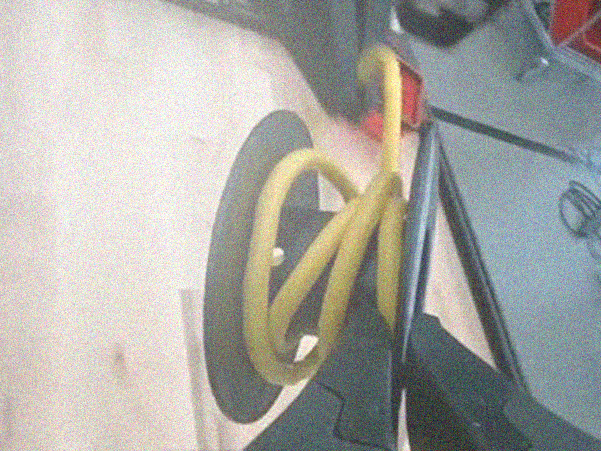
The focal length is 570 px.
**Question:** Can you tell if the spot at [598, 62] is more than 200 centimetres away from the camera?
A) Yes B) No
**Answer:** A

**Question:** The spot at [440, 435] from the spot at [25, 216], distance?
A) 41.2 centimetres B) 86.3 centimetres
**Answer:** A

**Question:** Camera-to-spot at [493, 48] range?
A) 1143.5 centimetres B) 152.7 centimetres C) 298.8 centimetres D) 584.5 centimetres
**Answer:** C

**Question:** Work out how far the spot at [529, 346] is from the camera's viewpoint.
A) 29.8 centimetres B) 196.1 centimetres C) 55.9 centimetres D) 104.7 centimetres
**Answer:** B

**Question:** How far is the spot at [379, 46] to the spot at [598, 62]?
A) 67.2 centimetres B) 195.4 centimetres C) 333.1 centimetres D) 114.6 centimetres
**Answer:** C

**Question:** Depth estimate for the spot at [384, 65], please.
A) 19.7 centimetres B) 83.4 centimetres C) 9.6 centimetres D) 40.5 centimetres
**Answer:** A

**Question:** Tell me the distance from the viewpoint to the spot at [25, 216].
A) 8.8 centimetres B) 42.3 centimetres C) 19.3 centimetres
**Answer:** B

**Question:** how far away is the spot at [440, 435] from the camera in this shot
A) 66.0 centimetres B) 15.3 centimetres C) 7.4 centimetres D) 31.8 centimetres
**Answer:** C

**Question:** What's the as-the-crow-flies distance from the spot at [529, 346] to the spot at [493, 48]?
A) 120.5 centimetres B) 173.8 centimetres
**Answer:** B

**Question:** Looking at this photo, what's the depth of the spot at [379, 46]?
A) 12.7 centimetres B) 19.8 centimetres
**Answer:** B

